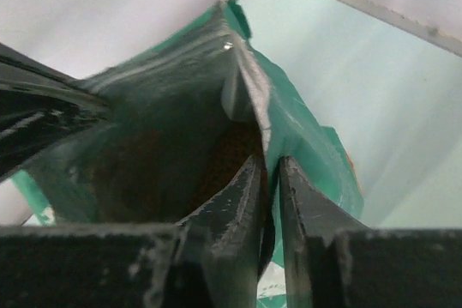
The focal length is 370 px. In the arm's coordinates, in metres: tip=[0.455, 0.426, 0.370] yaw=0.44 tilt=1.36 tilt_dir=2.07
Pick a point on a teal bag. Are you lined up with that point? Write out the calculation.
Teal bag: pixel (199, 83)
Where the gripper would land if lowered vertically: (358, 257)
Error right in the image ≈ -0.042 m
Error up in the image ≈ 0.053 m
Image right, in the arm's axes = (cos(yaw), sin(yaw)) = (cos(0.44), sin(0.44)) = (0.905, 0.426)
Image up, in the arm's axes = (-sin(yaw), cos(yaw)) = (-0.426, 0.905)
Move = error right · image right + error up · image up = -0.042 · (0.905, 0.426) + 0.053 · (-0.426, 0.905) = (-0.061, 0.030) m
Target = tip + move = (0.455, 0.426) + (-0.061, 0.030) = (0.394, 0.456) m
Distance to move = √((-0.061)² + 0.030²) = 0.068 m
Lined up (within 0.02 m)? 0.068 ≥ 0.02, so no
